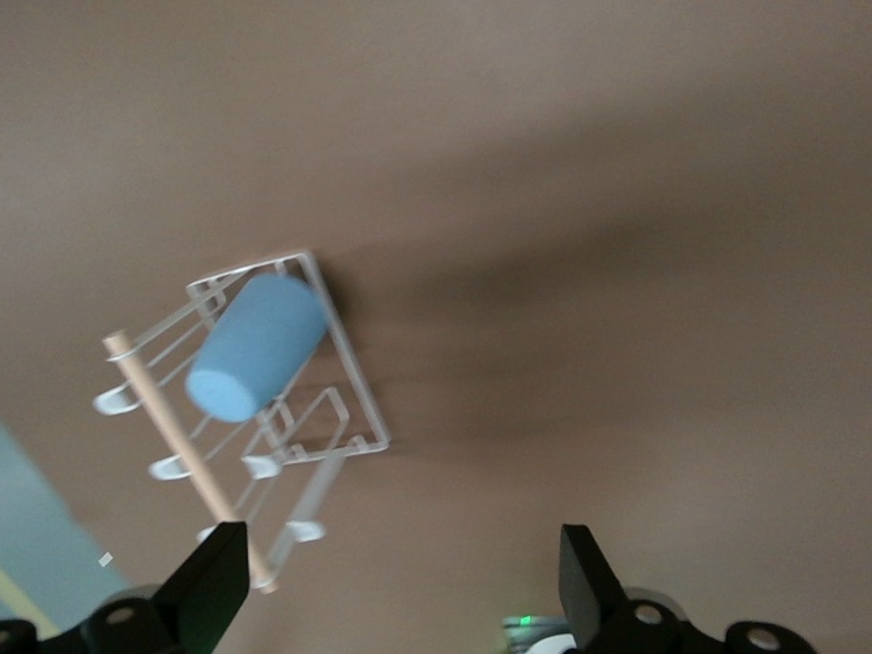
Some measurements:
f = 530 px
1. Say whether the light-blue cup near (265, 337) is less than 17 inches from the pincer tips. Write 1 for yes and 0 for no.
1
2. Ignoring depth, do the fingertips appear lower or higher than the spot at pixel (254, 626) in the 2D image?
higher
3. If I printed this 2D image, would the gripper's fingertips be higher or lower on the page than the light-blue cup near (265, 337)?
lower
